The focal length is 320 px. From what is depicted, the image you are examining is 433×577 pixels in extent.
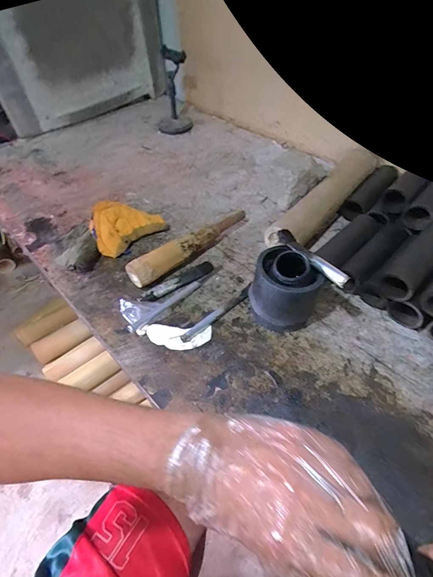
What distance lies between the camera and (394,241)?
1.983ft

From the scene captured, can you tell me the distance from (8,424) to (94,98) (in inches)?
44.50

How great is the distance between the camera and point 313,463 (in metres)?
0.21

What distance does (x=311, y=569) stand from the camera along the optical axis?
17.9 cm

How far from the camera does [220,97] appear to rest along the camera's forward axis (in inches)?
40.24

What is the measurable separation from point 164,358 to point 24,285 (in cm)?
105.4

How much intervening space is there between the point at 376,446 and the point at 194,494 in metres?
0.30

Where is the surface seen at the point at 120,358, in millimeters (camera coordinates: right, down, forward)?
(-149, 109, 497)

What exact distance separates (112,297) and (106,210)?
198 mm

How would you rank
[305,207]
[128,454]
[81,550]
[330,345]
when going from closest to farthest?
[128,454] < [81,550] < [330,345] < [305,207]

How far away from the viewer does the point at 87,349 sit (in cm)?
96.7

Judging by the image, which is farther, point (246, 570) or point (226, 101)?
point (226, 101)

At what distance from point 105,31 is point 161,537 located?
130.4 centimetres

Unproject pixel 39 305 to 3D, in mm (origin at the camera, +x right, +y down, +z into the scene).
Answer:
(-697, 68, 1256)

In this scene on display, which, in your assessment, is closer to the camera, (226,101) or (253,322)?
(253,322)

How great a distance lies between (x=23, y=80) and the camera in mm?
886

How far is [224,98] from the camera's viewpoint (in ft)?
3.35

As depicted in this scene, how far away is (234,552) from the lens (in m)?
0.76

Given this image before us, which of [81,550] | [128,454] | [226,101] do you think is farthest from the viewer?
[226,101]

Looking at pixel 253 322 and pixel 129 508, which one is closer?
pixel 129 508

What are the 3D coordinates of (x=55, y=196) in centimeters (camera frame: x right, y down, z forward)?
(-38.5, -22.1, 76.6)

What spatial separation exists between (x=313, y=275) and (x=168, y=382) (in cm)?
26.9

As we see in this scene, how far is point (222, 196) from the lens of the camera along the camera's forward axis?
787 millimetres
